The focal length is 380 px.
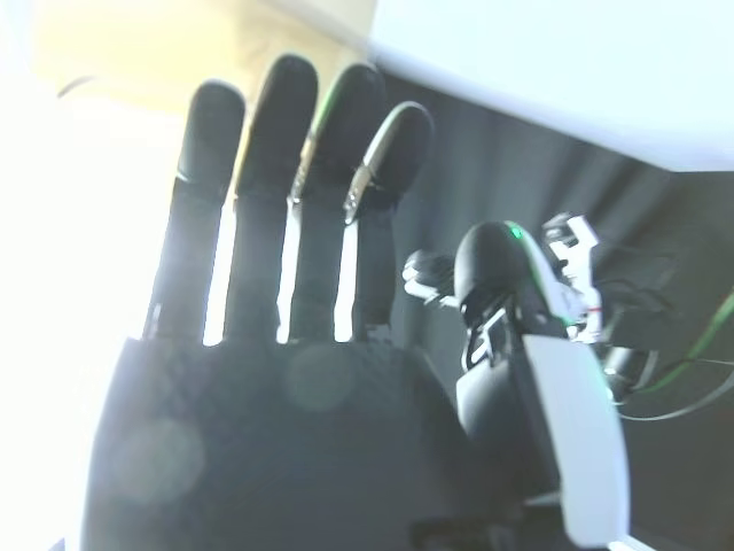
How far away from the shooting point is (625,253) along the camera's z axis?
2.632ft

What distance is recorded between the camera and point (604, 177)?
76.6 centimetres

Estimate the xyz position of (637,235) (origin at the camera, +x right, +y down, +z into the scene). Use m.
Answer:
(0.536, -0.141, 0.784)

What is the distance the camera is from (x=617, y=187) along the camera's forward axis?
765mm

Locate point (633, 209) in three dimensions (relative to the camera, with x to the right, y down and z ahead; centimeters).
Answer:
(52.0, -19.3, 76.9)

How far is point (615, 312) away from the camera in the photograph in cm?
45.1

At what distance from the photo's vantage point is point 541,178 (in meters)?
0.810

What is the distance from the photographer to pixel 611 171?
0.759 metres

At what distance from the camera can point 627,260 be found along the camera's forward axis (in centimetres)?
80.6

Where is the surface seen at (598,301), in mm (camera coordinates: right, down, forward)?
(263, -3, 456)

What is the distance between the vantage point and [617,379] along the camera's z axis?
51.7 centimetres

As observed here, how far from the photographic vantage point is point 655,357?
48.8 cm
